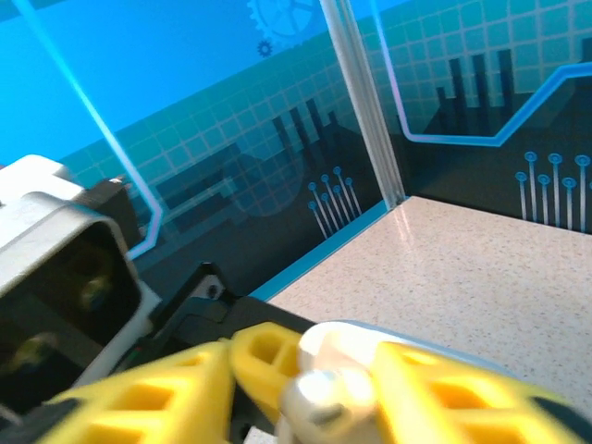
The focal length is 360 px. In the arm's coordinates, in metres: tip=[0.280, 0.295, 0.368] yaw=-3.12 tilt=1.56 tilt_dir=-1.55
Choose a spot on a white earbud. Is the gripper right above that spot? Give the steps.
White earbud: pixel (328, 398)
Where the gripper would land: (306, 368)
Gap right in the picture: about 0.007 m
Gap up in the picture: about -0.015 m
Picture right, in the arm's axes = (cos(yaw), sin(yaw)) = (cos(-3.12), sin(-3.12)) = (-1.000, -0.022)
Picture up, in the arm's axes = (-sin(yaw), cos(yaw)) = (0.022, -1.000)
Move = gap right * picture right + gap up * picture up = 0.007 * (-1.000, -0.022) + (-0.015) * (0.022, -1.000) = (-0.007, 0.015) m
New position = tip + move = (0.280, 0.295) + (-0.007, 0.015) = (0.273, 0.310) m
Distance to move = sqrt((-0.007)^2 + 0.015^2) = 0.017 m
Lined up (within 0.02 m)? 0.017 < 0.02, so yes
